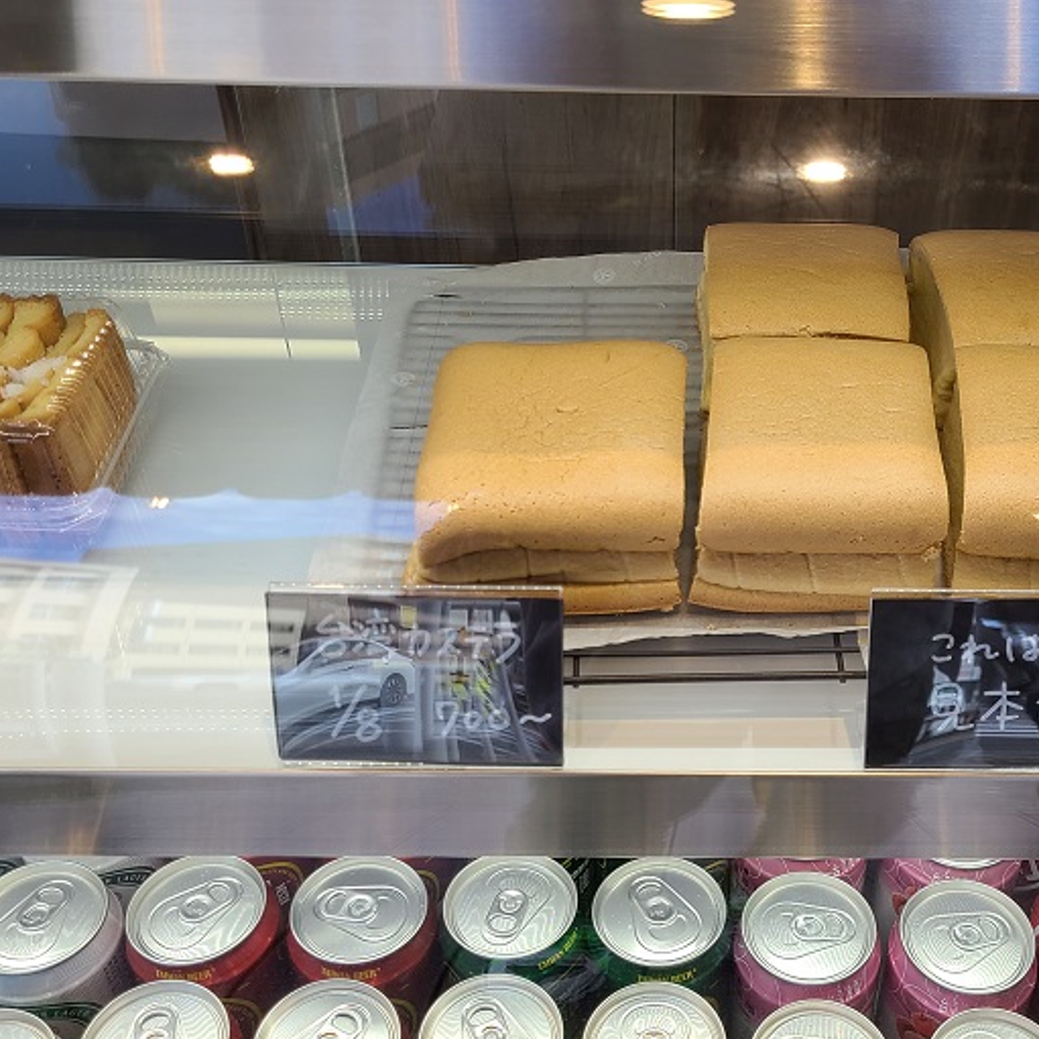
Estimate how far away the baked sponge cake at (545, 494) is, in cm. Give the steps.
Endpoints: (414, 478), (686, 478)
Actual span ≈ 10.6 cm
Span in pixels = 686 - 414 = 272 px
Focal length ≈ 1540 px
Distance = focal length * actual span / span in pixels = 1540 * 10.6 / 272 = 60.0 cm
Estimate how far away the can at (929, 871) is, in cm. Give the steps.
Endpoints: (876, 889), (1015, 885)
Actual span ≈ 6.8 cm
Span in pixels = sqrt((1015 - 876)^2 + (889 - 885)^2) = 139 px
Distance = focal length * actual span / span in pixels = 1540 * 6.8 / 139 = 75.3 cm
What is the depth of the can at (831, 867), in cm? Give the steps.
Endpoints: (732, 876), (866, 871)
Actual span ≈ 6.6 cm
Span in pixels = sqrt((866 - 732)^2 + (876 - 871)^2) = 134 px
Distance = focal length * actual span / span in pixels = 1540 * 6.6 / 134 = 75.9 cm
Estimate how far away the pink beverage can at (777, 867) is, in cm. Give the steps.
Endpoints: (732, 876), (866, 872)
Actual span ≈ 6.6 cm
Span in pixels = sqrt((866 - 732)^2 + (876 - 872)^2) = 134 px
Distance = focal length * actual span / span in pixels = 1540 * 6.6 / 134 = 75.9 cm
